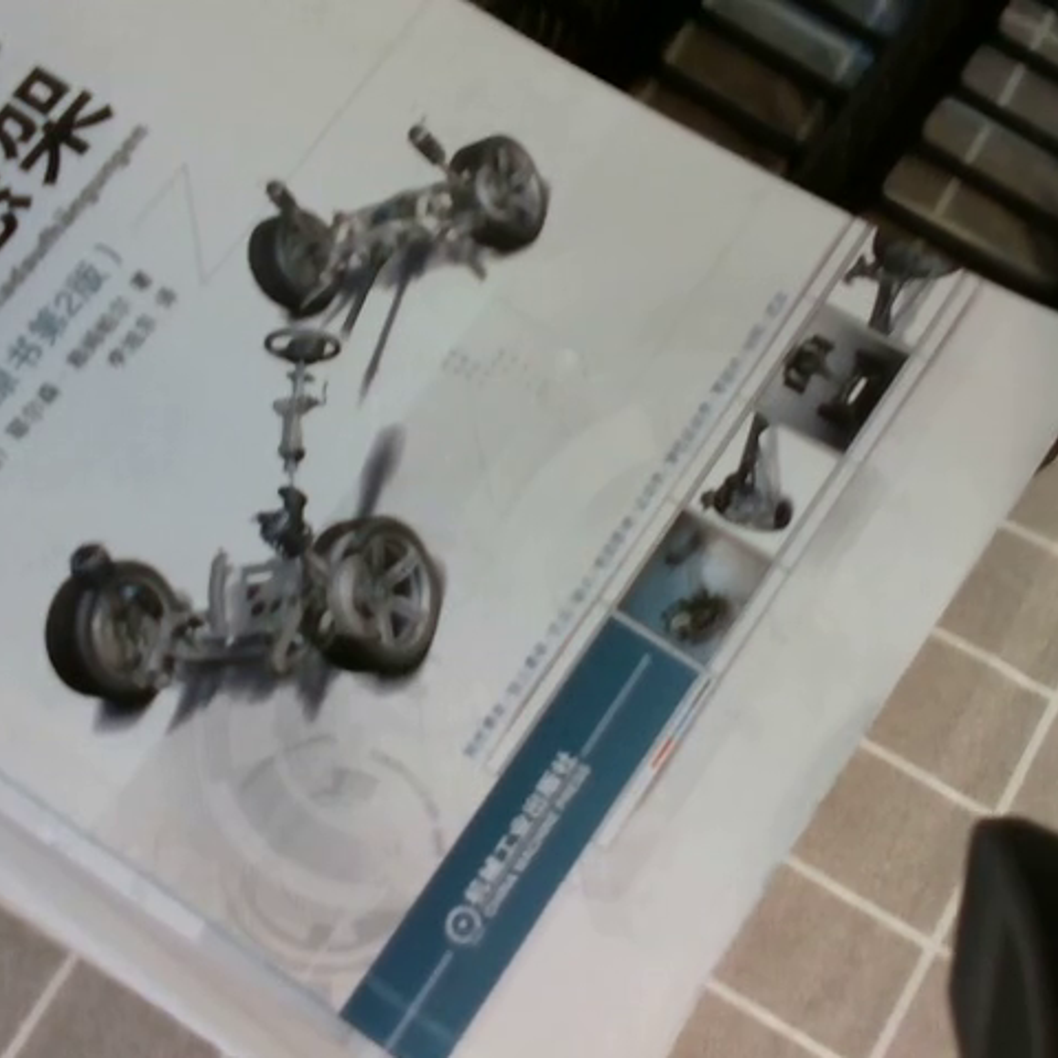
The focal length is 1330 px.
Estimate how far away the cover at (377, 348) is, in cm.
27.9
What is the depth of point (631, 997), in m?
0.248
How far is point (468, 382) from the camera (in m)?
0.276
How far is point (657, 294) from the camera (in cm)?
27.9
